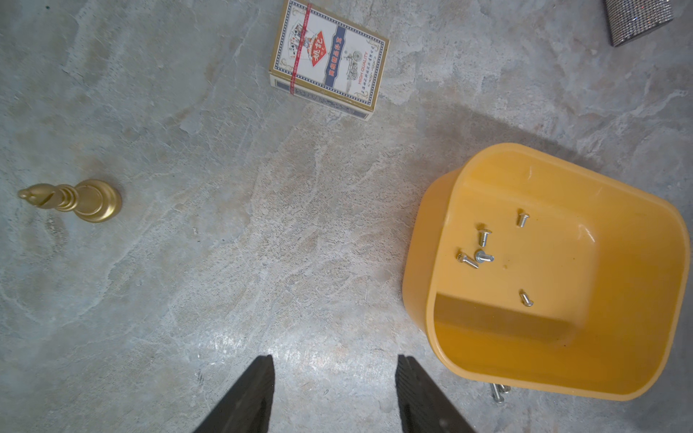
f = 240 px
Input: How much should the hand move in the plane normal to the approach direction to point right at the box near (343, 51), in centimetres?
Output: Right 0.5 centimetres and up 11.8 centimetres.
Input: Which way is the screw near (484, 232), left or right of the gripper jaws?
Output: Right.
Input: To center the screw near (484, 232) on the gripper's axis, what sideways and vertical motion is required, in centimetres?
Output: Right 14.3 centimetres and down 2.2 centimetres.
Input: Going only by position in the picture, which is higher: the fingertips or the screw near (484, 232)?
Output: The screw near (484, 232).
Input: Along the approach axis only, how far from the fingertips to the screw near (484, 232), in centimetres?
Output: 14.5 centimetres.
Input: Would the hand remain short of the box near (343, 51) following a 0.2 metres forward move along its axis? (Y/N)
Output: N.
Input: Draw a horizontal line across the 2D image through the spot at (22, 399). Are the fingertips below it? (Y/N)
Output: N.
